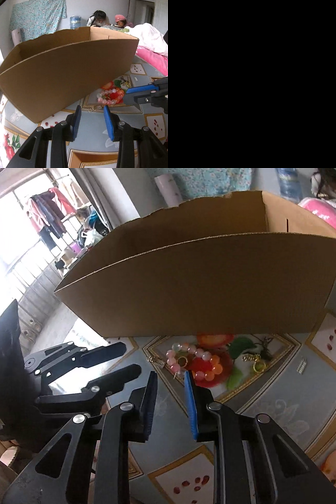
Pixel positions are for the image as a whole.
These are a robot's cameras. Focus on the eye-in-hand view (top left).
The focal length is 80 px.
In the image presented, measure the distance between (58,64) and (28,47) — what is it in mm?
213

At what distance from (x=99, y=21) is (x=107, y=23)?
0.167 metres

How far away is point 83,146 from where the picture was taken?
96 millimetres

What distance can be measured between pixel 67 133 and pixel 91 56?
95 mm

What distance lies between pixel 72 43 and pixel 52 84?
2.09 inches

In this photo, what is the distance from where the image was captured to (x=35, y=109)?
100mm

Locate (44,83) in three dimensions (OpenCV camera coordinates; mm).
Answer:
(-45, -2, 87)

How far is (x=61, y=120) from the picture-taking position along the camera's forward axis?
0.416 ft

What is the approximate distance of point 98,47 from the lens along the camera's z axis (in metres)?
0.101

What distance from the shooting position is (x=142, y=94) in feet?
0.280

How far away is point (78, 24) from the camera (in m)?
1.439

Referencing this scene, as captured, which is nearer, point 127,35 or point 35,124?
point 35,124

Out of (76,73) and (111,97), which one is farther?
(111,97)

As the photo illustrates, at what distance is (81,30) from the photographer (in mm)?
277

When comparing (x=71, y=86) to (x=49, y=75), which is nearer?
(x=49, y=75)

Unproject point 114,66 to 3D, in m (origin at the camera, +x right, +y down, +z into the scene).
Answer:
(0.064, -0.036, 0.159)

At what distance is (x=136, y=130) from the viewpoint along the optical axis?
61 millimetres
